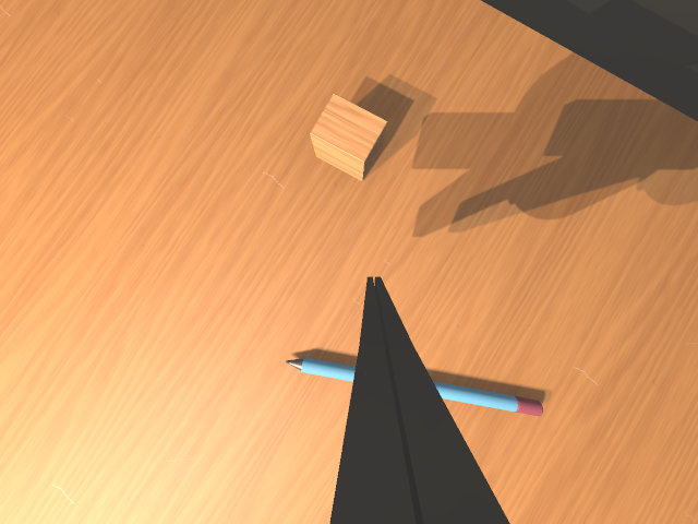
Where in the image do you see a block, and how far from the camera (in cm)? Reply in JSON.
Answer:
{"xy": [348, 137], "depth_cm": 15.1}

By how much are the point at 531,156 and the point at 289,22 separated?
17.5 centimetres

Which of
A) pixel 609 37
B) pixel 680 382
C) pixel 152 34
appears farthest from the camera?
pixel 609 37

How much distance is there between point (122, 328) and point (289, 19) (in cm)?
21.8

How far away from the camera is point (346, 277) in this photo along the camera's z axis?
0.173 m

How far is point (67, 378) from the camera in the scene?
0.558ft

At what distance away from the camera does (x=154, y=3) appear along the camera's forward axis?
0.621 ft

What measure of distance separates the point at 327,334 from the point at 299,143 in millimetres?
118

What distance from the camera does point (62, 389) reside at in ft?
0.556

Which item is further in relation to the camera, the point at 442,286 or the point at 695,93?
the point at 695,93

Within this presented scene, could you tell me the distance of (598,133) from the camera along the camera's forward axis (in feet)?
0.585

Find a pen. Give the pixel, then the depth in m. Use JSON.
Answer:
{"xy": [443, 388], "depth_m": 0.160}

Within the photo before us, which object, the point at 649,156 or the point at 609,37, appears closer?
the point at 649,156

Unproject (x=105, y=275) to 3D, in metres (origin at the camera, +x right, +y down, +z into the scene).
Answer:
(-0.147, 0.008, 0.175)

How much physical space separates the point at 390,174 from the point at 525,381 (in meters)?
0.144

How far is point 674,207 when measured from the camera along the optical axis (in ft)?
0.570

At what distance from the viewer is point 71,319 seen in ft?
0.567

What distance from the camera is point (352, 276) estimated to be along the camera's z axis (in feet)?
0.567

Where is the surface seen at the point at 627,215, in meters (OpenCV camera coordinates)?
(0.167, -0.028, 0.174)
